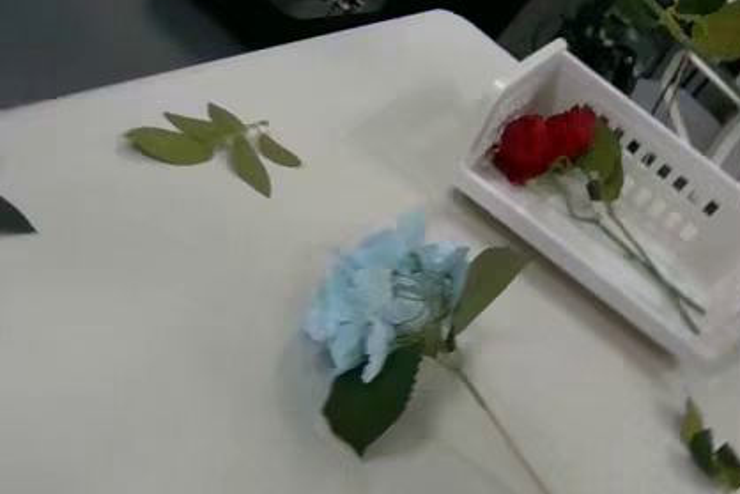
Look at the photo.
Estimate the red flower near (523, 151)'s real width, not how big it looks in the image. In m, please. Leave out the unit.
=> 0.057
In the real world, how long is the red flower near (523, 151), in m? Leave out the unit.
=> 0.126
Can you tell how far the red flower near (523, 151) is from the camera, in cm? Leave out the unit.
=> 76.6
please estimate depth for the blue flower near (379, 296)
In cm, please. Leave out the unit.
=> 46.4
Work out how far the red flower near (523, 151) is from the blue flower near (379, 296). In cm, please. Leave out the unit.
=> 37.6
